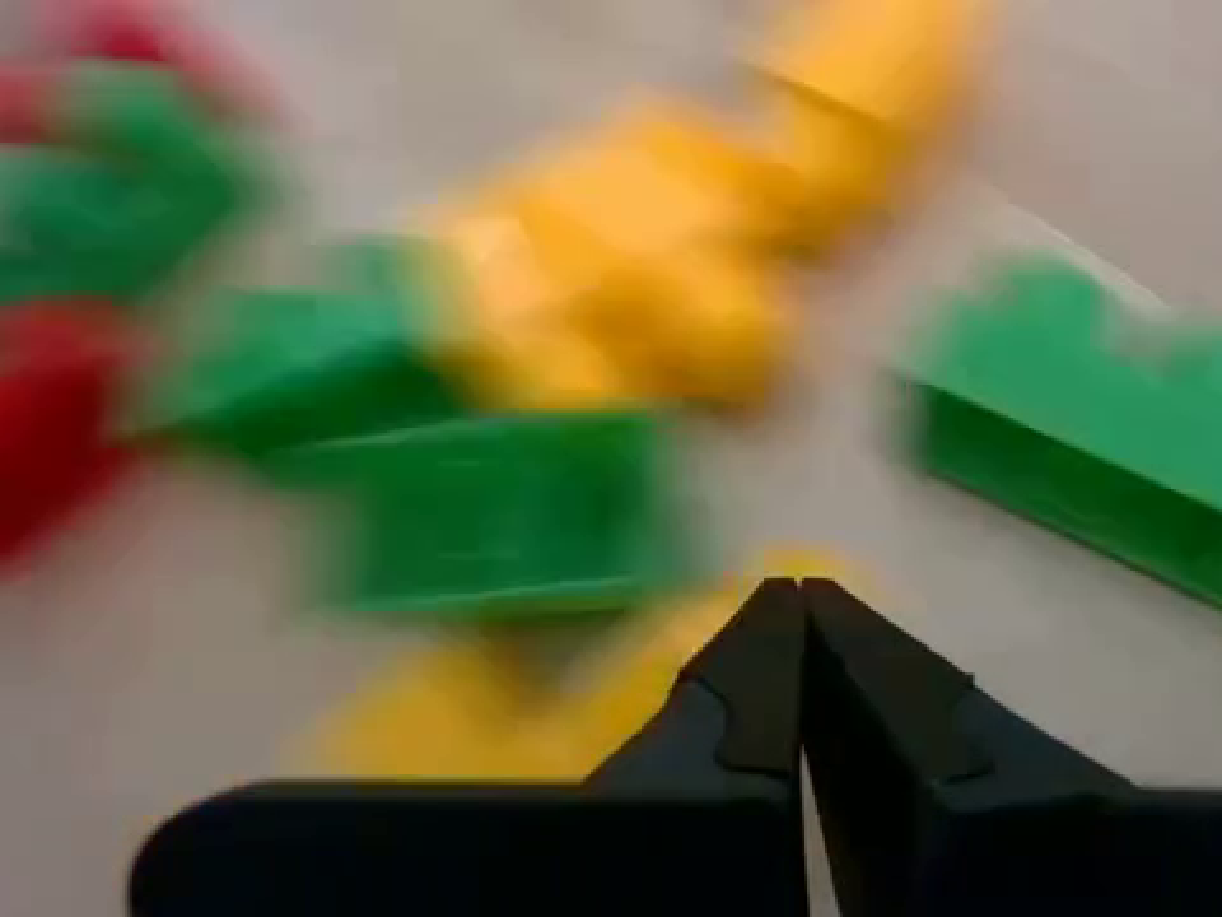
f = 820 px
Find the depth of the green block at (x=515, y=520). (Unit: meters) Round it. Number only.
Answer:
0.15
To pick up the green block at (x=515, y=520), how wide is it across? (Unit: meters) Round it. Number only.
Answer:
0.04
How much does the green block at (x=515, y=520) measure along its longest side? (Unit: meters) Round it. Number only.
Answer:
0.06
